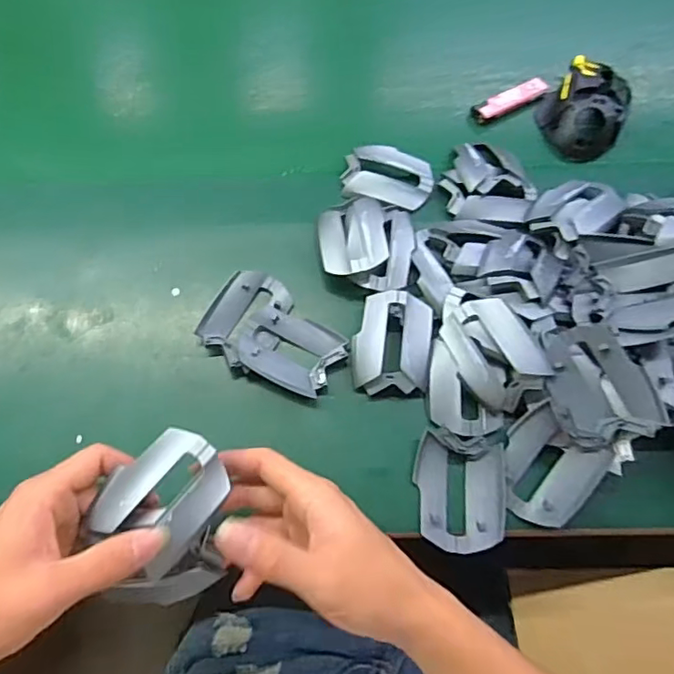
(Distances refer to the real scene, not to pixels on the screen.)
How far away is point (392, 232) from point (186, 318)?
7.22 inches

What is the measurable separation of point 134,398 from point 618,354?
35.2 cm

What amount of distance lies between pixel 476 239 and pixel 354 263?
0.334 ft

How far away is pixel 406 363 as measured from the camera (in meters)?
0.430

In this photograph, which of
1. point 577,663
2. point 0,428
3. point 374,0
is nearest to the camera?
point 0,428

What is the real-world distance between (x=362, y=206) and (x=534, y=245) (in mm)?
143

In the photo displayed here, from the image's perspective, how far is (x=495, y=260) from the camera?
44.4 centimetres

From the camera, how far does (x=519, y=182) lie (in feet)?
1.589

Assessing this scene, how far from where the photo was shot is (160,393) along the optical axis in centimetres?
43.2

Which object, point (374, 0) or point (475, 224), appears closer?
point (475, 224)

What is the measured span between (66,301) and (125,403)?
0.339 ft

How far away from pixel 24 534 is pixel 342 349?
244 mm

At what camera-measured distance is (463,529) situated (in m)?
0.413

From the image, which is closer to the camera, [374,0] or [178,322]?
[178,322]

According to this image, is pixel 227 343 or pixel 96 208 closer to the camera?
pixel 227 343

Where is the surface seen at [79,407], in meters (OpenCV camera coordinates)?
(-0.200, 0.053, 0.420)

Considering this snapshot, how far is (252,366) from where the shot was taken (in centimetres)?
42.8

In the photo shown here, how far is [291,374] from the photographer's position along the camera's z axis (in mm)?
432

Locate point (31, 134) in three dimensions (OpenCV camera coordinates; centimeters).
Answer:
(-31.3, -20.8, 52.4)

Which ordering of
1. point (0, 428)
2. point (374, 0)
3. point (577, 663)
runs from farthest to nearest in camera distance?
point (374, 0)
point (577, 663)
point (0, 428)

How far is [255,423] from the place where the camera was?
1.433 ft

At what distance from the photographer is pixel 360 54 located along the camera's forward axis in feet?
1.928

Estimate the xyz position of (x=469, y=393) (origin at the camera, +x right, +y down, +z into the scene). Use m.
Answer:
(0.096, 0.039, 0.433)
